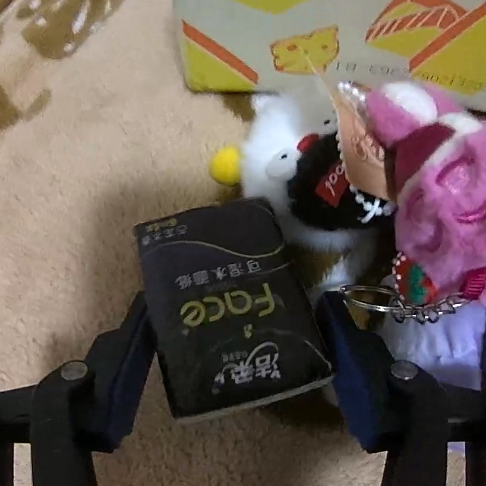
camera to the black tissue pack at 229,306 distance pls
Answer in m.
Roughly 0.094 m from the viewpoint.
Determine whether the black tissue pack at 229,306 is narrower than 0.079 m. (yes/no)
Yes.
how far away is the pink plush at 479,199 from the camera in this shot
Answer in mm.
The depth is 68 mm.
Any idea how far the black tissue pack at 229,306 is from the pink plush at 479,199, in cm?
6.7 cm or so.
